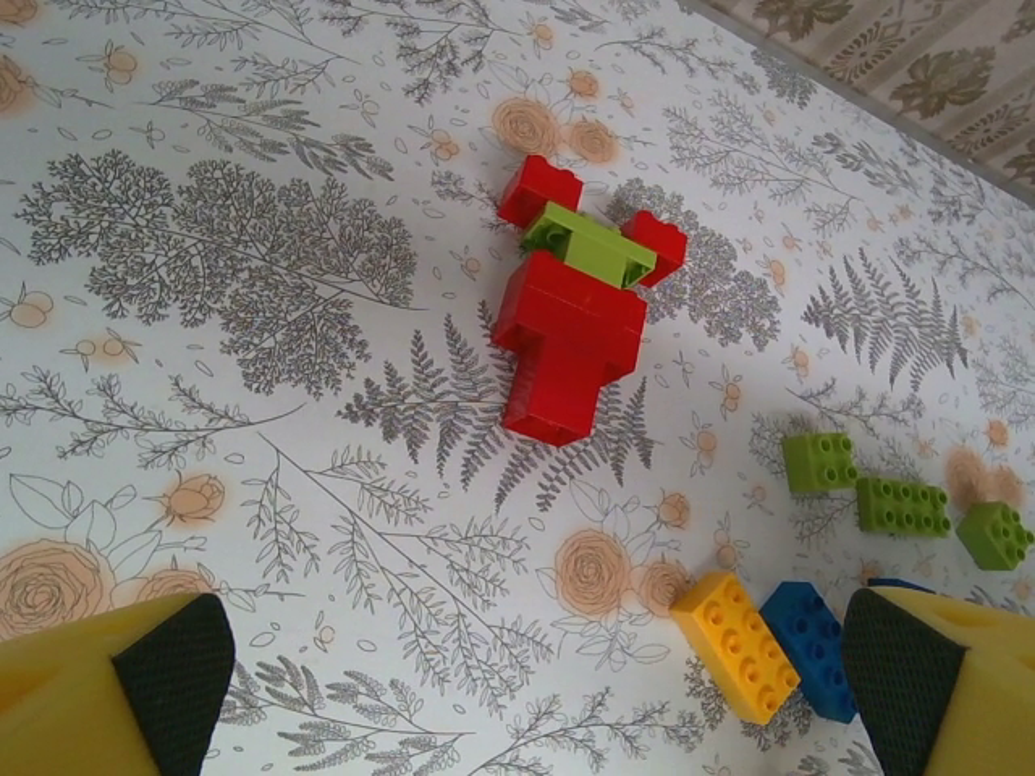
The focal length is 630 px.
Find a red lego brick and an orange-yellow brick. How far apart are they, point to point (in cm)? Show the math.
Red lego brick: pixel (537, 185), depth ≈ 30.5 cm
Orange-yellow brick: pixel (717, 615), depth ≈ 29.7 cm
Gap in the image plane ≈ 22.3 cm
Depth gap = 30.5 - 29.7 = 0.8 cm
Distance = √(gap in the image plane² + depth gap²) = √(22.3² + 0.8²) = 22.3 cm
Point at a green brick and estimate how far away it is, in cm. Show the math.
Pixel: (817, 459)
Edge pixels: (786, 466), (850, 459)
Span in the image = √((850 - 786)² + (466 - 459)²) = 64 px
True span ≈ 3.6 cm
Distance from the camera = focal length · true span / span in the image = 630 · 3.6 / 64 = 35.4 cm
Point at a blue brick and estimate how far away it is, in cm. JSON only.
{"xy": [796, 613], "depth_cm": 31.6}
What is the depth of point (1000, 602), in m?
0.402
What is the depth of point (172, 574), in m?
0.234
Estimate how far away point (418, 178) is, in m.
0.315
